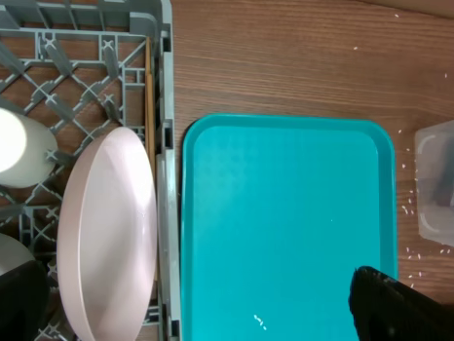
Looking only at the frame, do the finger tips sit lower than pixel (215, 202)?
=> Yes.
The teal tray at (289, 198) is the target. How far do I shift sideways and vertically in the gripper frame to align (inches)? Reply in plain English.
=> To line the gripper up with the teal tray at (289, 198) in its own frame, it should move 4.7 in to the right and 6.1 in down.
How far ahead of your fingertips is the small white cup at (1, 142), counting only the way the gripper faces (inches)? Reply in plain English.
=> Ignoring sideways offset, the small white cup at (1, 142) is ahead of the fingertips along the tool axis by 6.7 in.
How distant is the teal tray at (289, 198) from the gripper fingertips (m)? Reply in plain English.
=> The teal tray at (289, 198) sits 0.354 m from the gripper's fingertips.
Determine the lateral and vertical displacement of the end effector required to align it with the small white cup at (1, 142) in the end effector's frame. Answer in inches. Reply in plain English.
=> Aligning the claw with the small white cup at (1, 142) in the tool frame takes 6.4 in to the left and 0.9 in down.
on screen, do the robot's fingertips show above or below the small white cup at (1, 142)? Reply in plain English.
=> The robot's fingertips appear below the small white cup at (1, 142) in the image.
